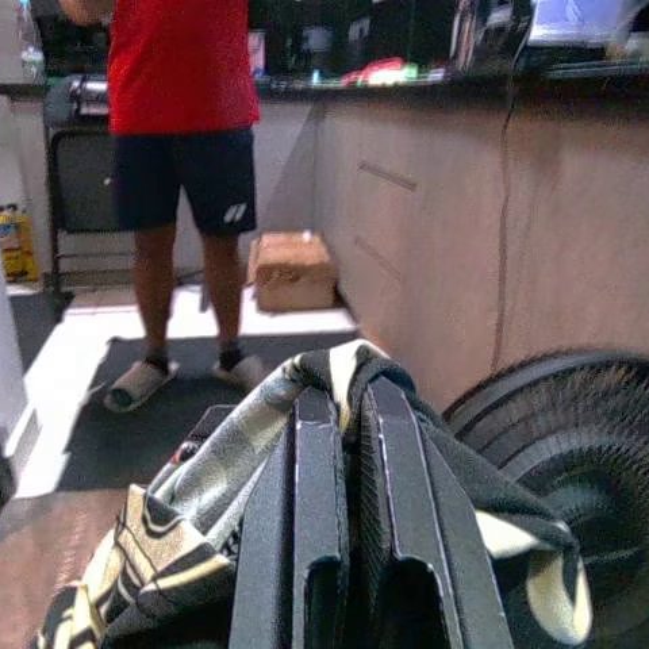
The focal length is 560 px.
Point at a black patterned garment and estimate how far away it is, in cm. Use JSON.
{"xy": [164, 567], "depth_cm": 9.8}
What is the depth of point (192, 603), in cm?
9.1
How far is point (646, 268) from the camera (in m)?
0.653
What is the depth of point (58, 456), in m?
1.230
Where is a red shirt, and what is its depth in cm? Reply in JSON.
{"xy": [164, 43], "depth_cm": 114.7}
